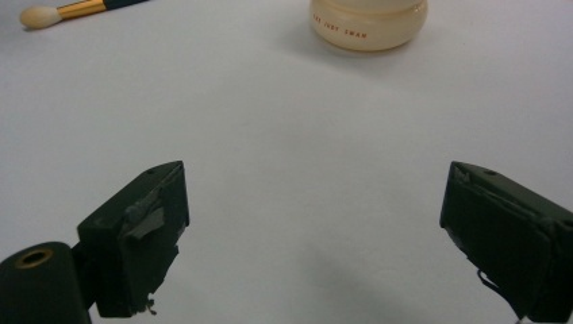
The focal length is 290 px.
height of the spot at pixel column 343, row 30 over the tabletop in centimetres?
2.1 cm

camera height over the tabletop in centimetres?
14.6 cm

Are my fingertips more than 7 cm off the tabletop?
no

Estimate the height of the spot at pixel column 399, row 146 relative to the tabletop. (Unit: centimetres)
0.0 cm

